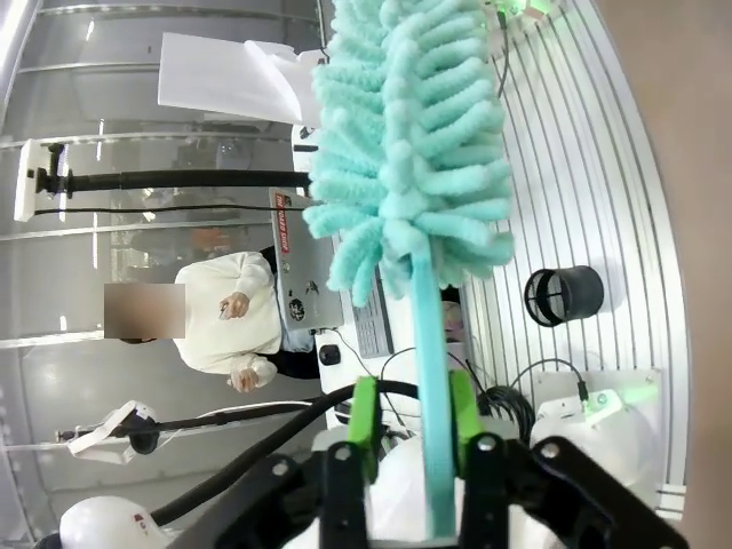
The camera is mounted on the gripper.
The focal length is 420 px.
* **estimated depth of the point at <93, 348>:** 2461 millimeters
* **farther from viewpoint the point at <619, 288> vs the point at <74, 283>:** the point at <74, 283>
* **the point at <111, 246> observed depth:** 2609 millimeters
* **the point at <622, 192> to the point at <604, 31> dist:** 239 millimeters
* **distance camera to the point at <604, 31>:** 437 millimeters
